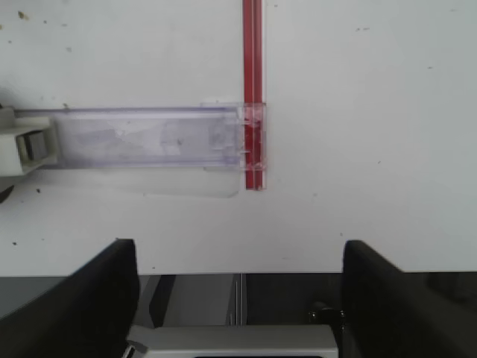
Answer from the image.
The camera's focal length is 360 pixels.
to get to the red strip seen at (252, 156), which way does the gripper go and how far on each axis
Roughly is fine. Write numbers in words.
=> right by one centimetre, then up by zero centimetres, then forward by ten centimetres
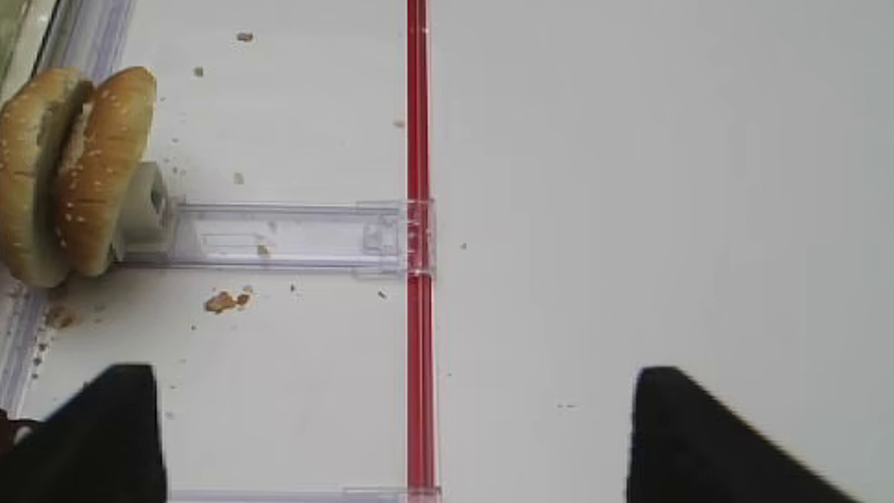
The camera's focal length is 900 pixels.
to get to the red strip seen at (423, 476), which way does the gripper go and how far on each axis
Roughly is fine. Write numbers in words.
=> right by one centimetre, then down by fifteen centimetres, then forward by eighteen centimetres
